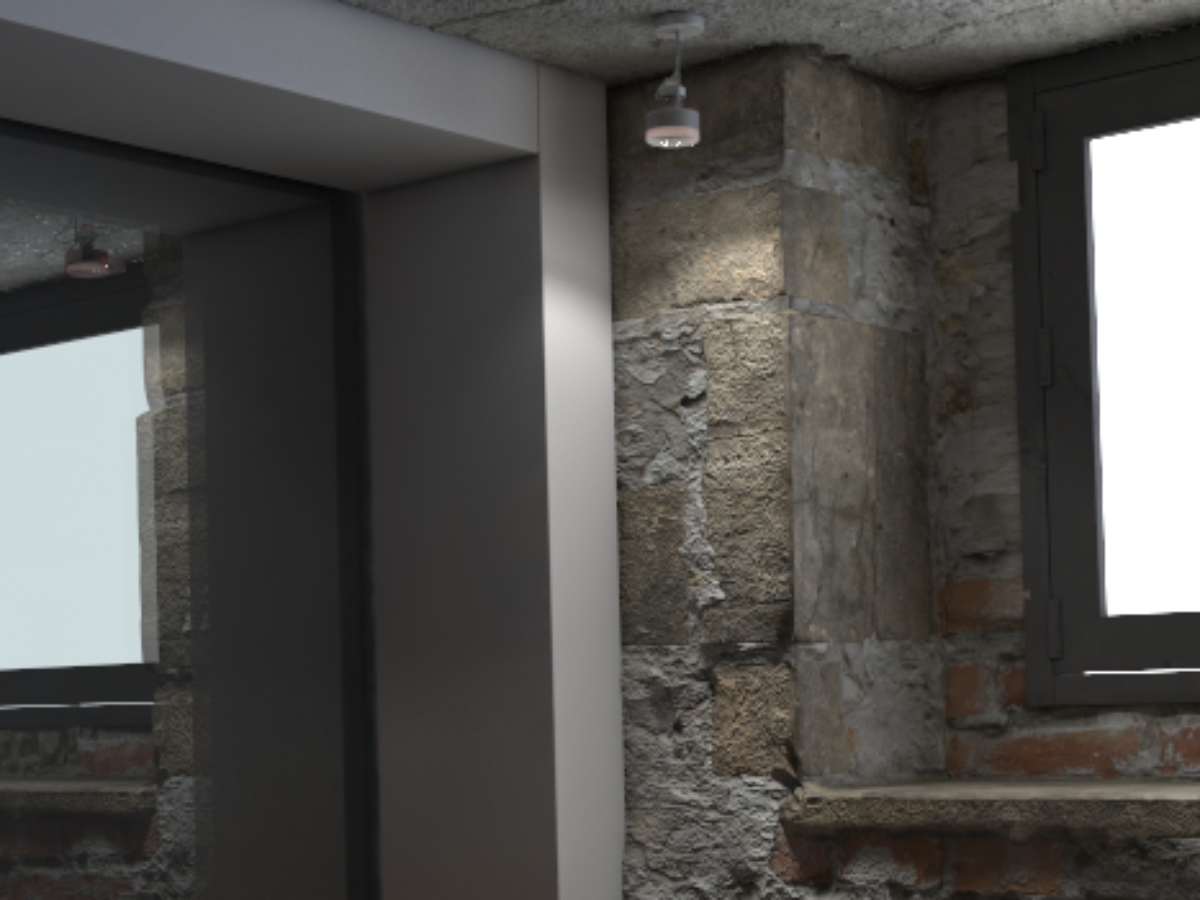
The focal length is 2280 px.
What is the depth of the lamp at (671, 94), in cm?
317.5
